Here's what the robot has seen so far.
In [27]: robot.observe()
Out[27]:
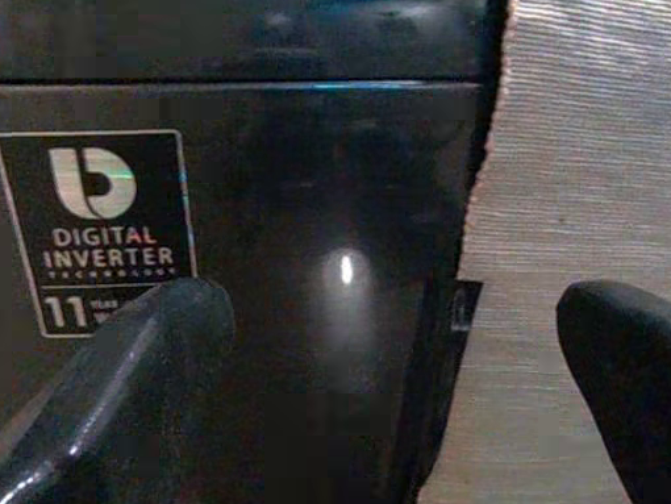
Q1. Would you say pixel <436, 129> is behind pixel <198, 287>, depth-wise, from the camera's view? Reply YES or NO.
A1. YES

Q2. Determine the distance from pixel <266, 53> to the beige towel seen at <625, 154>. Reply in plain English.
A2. The estimated distance from the beige towel seen at <625, 154> to pixel <266, 53> is 0.119m.

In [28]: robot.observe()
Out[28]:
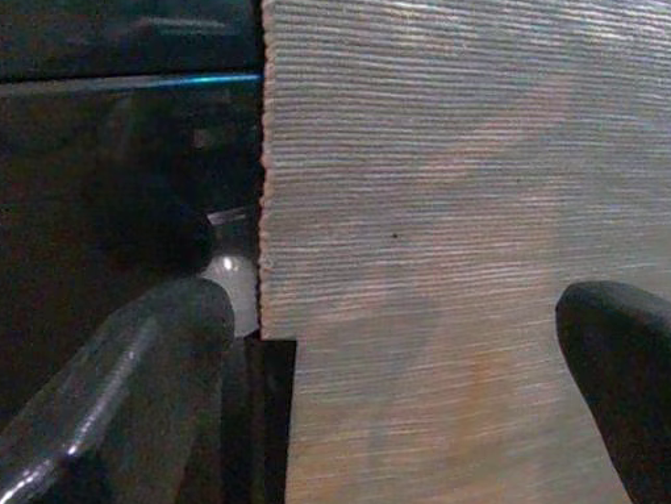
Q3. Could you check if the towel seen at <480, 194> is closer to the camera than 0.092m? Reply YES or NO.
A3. NO

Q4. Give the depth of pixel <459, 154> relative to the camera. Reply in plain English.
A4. Pixel <459, 154> is at a depth of 0.134m.

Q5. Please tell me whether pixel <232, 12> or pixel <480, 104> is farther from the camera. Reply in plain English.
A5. Ranking pixel <232, 12> and pixel <480, 104> by depth, the farther comes out as pixel <480, 104>.

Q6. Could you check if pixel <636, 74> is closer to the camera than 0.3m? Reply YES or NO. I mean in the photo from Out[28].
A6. YES

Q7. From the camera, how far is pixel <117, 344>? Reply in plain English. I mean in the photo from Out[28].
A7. Pixel <117, 344> has a depth from the camera of 0.070m.

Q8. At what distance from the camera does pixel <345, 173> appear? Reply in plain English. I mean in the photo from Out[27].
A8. The estimated depth of pixel <345, 173> from the camera is 0.161m.

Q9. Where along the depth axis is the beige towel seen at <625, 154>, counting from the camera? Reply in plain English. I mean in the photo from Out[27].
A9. The beige towel seen at <625, 154> appears at a camera distance of 0.172m.

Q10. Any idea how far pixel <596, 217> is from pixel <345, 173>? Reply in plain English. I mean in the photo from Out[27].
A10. Pixel <345, 173> lies at a distance from pixel <596, 217> of about 0.089m.

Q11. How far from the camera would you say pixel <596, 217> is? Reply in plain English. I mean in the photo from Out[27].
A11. Looking through the camera, pixel <596, 217> is about 0.179m away.

